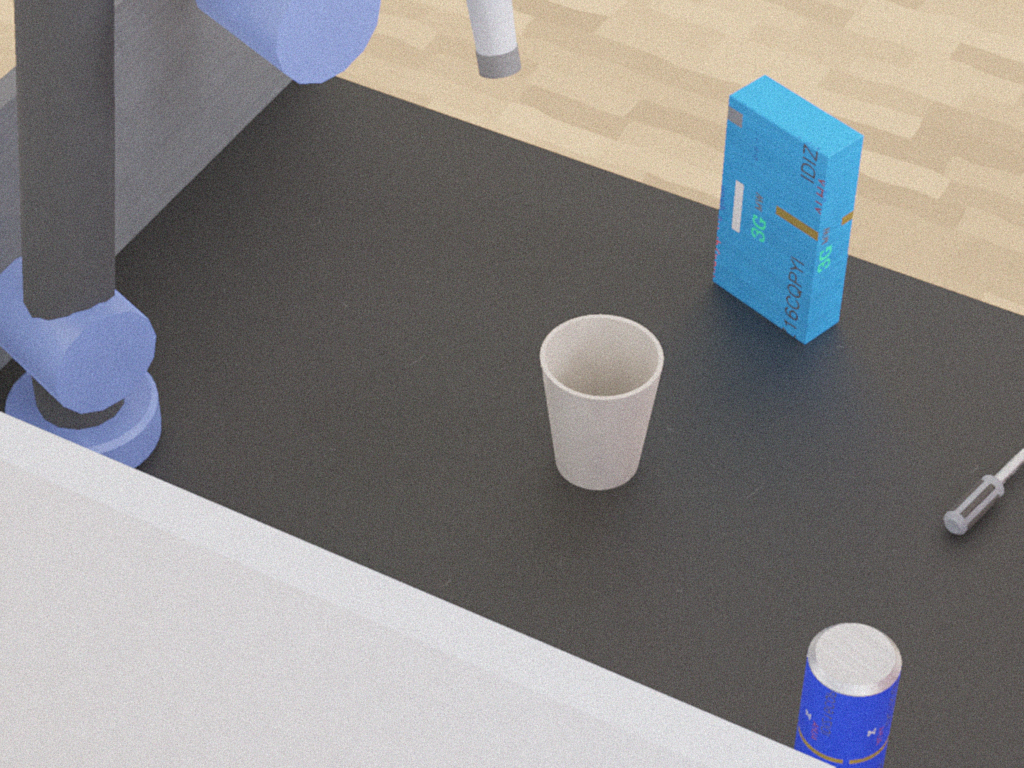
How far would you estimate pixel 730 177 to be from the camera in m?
1.741

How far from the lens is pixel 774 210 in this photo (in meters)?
1.721

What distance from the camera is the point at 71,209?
1.534 metres

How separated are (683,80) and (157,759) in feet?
7.989

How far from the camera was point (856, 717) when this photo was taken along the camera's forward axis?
1.391 m

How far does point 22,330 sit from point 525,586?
1.206ft

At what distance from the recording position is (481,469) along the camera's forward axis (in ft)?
5.511

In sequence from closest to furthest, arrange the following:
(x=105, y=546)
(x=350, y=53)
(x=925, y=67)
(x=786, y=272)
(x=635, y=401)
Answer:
(x=105, y=546)
(x=350, y=53)
(x=635, y=401)
(x=786, y=272)
(x=925, y=67)

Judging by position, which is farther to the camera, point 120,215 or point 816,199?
point 120,215

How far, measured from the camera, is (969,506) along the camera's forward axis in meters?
1.633

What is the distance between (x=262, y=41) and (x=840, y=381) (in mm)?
524

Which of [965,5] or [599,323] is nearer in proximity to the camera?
[599,323]

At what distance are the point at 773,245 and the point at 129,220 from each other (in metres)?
0.480

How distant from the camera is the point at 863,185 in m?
3.183

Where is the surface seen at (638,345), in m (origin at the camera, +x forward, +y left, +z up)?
(1.646, -0.085, 0.026)

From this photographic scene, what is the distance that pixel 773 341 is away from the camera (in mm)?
1773

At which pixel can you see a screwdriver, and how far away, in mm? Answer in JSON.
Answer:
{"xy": [980, 497], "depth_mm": 1639}

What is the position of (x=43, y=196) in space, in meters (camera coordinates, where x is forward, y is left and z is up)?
(1.529, 0.291, 0.116)
